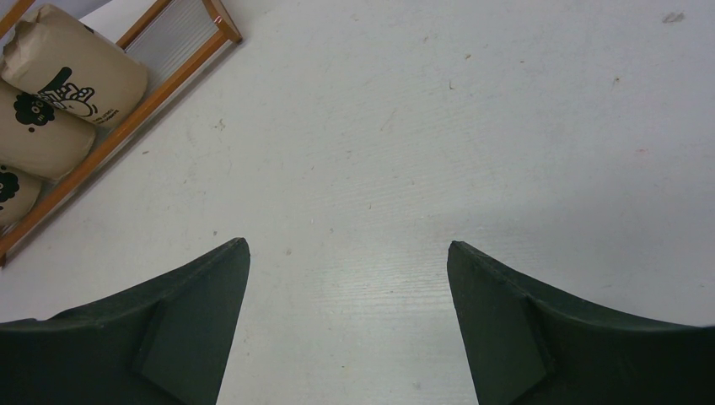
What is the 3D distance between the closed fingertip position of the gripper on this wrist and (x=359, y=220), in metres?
0.145

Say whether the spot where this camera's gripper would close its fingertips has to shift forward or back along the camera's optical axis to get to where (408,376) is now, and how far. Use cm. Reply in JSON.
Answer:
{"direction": "forward", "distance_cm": 9.2}

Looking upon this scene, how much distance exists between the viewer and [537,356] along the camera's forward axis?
77mm

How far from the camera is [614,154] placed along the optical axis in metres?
0.228

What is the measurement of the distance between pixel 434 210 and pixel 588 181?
3.93 inches

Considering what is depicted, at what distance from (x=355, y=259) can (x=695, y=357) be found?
9.63 inches

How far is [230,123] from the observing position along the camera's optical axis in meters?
0.402

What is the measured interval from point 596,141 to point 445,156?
0.098 m

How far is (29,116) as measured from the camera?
16.58 inches

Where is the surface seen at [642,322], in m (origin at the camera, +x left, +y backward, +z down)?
(-0.057, -0.072, 0.024)

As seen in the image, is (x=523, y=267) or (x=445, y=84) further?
(x=445, y=84)

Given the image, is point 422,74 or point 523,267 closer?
point 523,267

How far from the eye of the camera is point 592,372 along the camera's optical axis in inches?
2.36

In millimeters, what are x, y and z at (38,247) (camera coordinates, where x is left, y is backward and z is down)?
(439, -501, 63)

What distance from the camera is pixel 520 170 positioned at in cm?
25.1

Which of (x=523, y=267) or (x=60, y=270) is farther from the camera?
(x=60, y=270)

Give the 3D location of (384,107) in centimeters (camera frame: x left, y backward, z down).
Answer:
(-2.6, -31.7, -8.2)

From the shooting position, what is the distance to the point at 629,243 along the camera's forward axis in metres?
0.211

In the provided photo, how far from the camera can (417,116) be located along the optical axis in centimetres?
30.0

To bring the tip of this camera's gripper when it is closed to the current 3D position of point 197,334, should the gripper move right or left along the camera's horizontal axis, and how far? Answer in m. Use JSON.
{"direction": "left", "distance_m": 0.040}

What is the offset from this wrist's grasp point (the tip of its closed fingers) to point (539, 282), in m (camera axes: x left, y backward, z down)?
(-0.053, 0.050, 0.004)

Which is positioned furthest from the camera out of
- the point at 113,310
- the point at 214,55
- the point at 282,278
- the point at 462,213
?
the point at 214,55

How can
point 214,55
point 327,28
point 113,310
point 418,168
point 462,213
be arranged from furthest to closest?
point 214,55
point 327,28
point 418,168
point 462,213
point 113,310

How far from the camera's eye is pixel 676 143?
21.6 centimetres

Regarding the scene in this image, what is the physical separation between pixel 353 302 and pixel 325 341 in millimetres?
37

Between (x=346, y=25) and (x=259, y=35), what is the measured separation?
0.397 ft

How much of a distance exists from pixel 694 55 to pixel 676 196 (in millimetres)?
94
